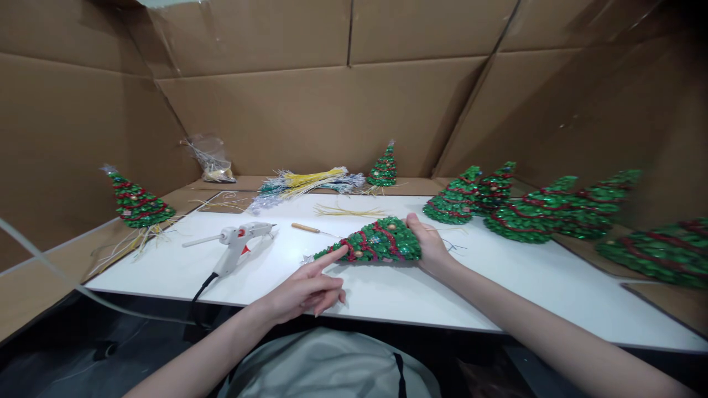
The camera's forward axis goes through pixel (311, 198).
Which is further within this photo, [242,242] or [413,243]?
[242,242]

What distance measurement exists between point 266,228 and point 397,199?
0.402 meters

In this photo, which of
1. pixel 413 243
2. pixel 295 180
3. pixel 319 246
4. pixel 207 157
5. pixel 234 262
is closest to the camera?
pixel 413 243

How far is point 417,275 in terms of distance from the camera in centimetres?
28.7

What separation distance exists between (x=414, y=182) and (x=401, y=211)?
245mm

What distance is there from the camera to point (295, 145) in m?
0.638

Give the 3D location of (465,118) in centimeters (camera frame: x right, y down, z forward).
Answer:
(45.8, -31.5, 51.5)

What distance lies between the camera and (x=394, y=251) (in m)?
0.273

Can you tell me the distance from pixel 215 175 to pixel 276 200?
320 mm

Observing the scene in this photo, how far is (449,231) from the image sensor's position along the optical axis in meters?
0.383

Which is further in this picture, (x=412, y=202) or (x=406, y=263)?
(x=412, y=202)

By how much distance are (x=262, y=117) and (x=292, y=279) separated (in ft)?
2.137

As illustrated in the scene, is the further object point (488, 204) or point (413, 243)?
point (488, 204)

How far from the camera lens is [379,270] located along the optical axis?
30.1 cm

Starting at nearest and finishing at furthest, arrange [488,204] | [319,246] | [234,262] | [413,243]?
[413,243]
[234,262]
[319,246]
[488,204]

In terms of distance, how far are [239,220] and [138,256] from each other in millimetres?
205

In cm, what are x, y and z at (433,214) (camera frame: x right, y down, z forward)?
(30.0, 5.5, 42.7)

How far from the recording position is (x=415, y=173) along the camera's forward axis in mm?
671

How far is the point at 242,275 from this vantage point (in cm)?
30.1

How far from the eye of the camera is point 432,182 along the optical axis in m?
0.635

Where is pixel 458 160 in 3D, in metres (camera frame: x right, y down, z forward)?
(0.514, -0.174, 0.607)

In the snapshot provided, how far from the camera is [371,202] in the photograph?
20.05 inches

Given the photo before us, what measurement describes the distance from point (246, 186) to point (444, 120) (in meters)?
0.707
